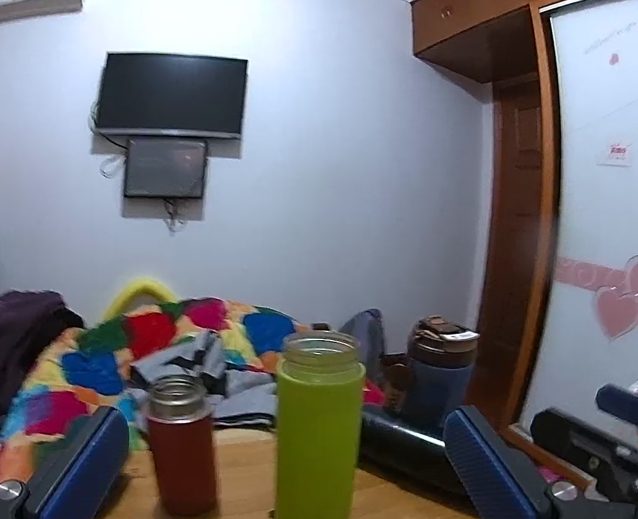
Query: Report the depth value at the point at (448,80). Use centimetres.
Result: 237.5 centimetres.
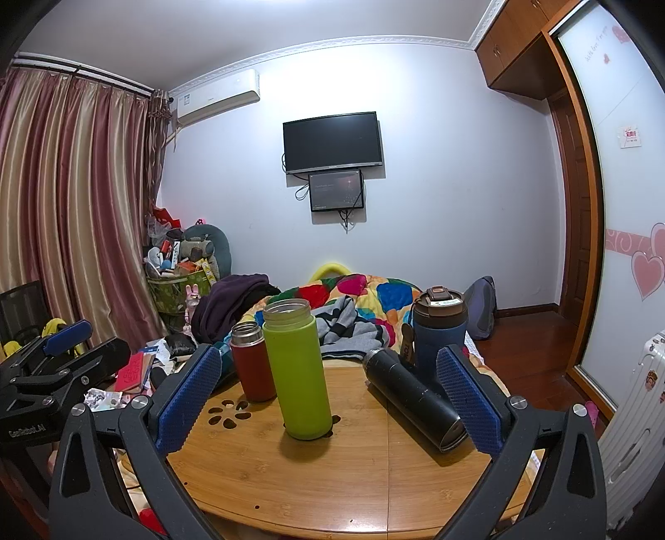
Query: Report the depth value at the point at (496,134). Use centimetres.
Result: 156.2 centimetres.
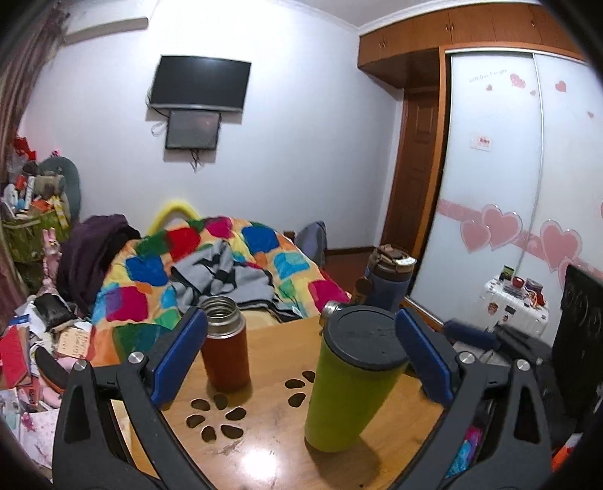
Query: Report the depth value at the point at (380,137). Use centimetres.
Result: 228.4 centimetres.
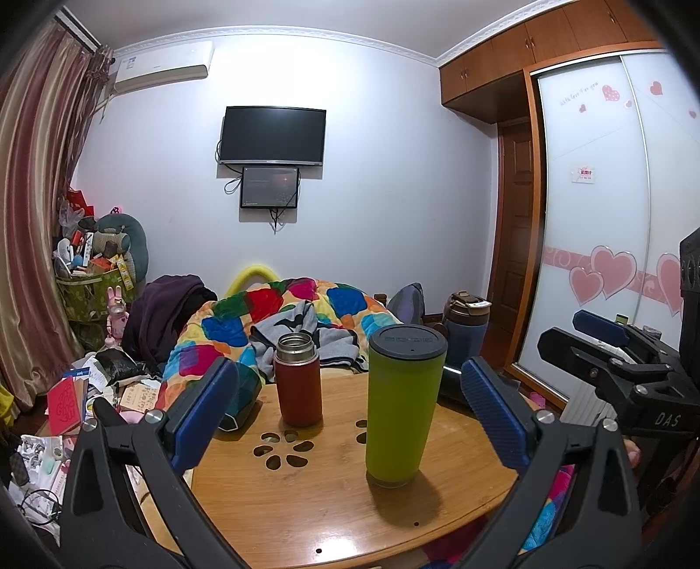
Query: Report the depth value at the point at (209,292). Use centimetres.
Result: 107.8 centimetres.
